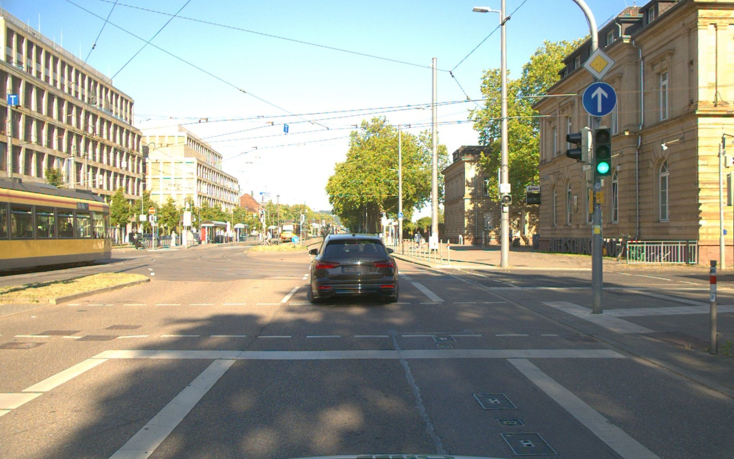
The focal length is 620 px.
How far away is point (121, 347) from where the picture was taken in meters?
8.16

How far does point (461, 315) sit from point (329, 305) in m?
2.79

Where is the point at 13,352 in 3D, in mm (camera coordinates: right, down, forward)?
(-4497, 1515, 7723)

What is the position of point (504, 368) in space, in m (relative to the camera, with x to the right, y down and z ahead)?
(1.47, 1.53, 6.91)

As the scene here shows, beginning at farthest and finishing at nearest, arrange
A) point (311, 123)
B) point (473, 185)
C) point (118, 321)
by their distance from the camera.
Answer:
point (473, 185)
point (311, 123)
point (118, 321)

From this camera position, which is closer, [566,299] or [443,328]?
[443,328]

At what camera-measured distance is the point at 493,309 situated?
1187 centimetres

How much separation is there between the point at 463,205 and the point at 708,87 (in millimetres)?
48615

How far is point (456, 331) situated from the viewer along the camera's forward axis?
9.47 meters

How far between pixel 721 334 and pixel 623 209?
2353cm

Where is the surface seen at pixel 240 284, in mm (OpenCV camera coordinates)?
(-3789, 1603, 17687)

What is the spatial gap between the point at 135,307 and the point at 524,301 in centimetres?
804

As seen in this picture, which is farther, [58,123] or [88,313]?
[58,123]

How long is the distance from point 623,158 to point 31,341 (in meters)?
28.5

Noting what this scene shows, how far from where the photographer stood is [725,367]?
6.78m

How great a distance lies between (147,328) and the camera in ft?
31.7

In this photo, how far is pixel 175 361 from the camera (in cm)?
717

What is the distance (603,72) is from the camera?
36.4ft

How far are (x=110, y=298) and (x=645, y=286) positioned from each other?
13.0 m

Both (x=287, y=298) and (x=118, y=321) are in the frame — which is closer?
(x=118, y=321)

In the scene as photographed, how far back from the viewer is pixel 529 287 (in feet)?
52.2

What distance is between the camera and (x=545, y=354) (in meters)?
7.71

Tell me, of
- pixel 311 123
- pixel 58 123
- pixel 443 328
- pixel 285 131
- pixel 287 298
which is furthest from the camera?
pixel 58 123
